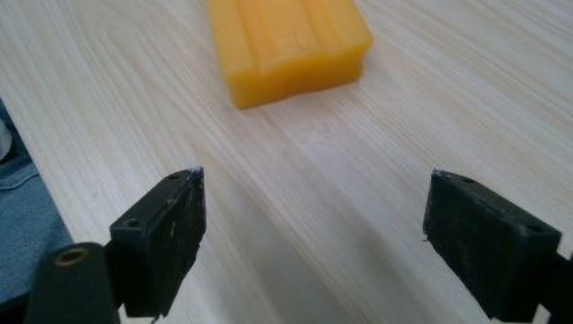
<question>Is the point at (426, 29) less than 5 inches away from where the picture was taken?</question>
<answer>No</answer>
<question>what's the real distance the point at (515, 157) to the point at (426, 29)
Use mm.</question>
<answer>87 millimetres</answer>
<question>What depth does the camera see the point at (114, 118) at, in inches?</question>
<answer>6 inches</answer>
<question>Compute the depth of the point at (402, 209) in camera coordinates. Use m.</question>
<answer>0.13 metres</answer>
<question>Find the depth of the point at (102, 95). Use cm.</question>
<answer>16 centimetres</answer>
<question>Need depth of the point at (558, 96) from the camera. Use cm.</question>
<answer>15 centimetres</answer>
